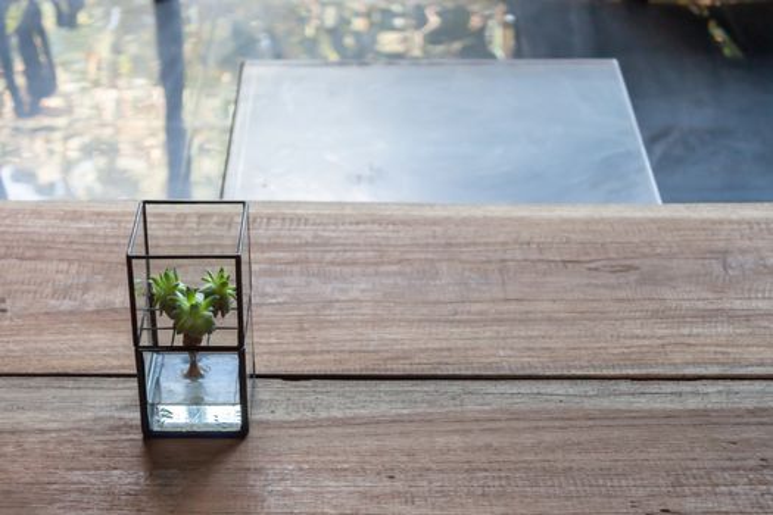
* **larger item between the succulent plant located at (193,308) and the black metal frame:** The black metal frame
* **viewer distance to the succulent plant located at (193,308):** 4 feet
* **the black metal frame depth (from camera):** 4 feet
